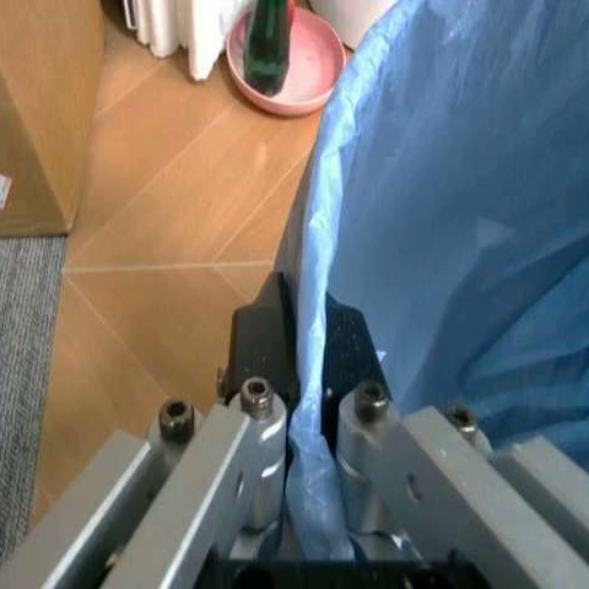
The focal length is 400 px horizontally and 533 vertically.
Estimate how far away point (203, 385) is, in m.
0.49
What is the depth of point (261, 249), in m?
0.57
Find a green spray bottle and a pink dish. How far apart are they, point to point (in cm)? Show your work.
Green spray bottle: pixel (269, 38), depth ≈ 62.7 cm
Pink dish: pixel (292, 75), depth ≈ 69.9 cm
Offset across the image ≈ 4.5 cm
Depth offset = 69.9 − 62.7 = 7.2 cm
Straight-line distance = √(offset across the image² + depth offset²) = √(4.5² + 7.2²) = 8.5 cm
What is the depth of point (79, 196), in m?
0.56
